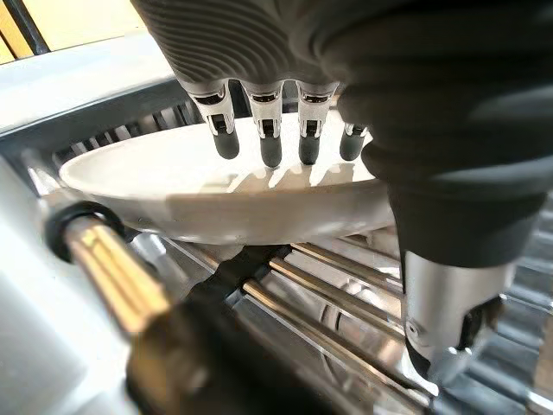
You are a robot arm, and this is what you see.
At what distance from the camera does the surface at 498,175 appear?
4.9 centimeters or so.
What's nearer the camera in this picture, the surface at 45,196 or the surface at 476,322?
The surface at 476,322 is the nearer one.
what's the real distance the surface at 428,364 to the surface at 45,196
It comes to 14.9 centimeters.
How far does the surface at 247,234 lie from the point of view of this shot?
It's 9.9 centimeters away.
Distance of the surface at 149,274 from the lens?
9.3 centimeters from the camera.
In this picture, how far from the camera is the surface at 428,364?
It's 8.5 centimeters away.
